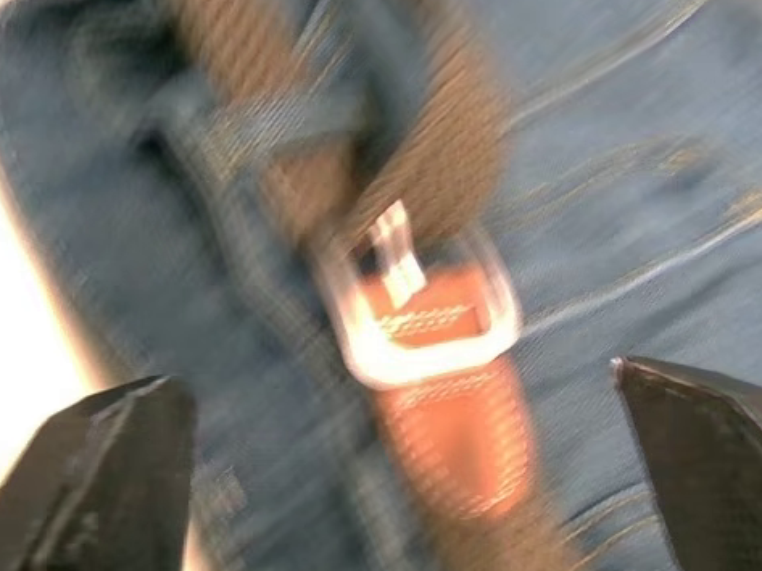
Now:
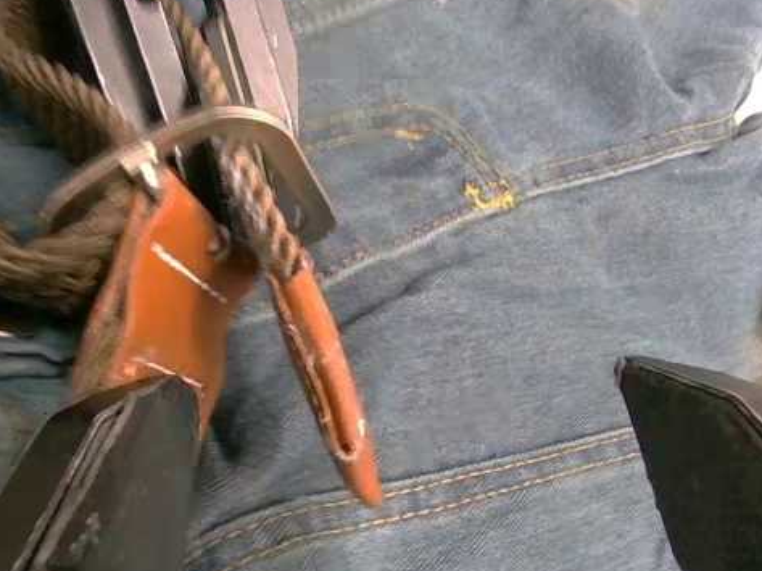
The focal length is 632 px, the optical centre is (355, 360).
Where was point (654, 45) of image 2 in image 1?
out of view
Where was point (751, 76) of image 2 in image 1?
out of view
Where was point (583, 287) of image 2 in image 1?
out of view
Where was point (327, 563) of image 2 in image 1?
hidden
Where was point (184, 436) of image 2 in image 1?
on the gripper
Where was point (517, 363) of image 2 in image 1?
out of view
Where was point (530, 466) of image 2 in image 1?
out of view
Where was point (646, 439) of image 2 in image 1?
on the gripper
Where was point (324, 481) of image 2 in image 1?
hidden
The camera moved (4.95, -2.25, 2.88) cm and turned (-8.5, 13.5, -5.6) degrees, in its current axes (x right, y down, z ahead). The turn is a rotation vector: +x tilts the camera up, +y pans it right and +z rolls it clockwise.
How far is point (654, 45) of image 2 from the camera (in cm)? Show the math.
Same point in image 1: out of view, so can't triangulate
Depth by eye ≈ 25.5 cm
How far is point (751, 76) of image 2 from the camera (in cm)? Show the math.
Same point in image 1: out of view, so can't triangulate
Depth by eye ≈ 27.2 cm
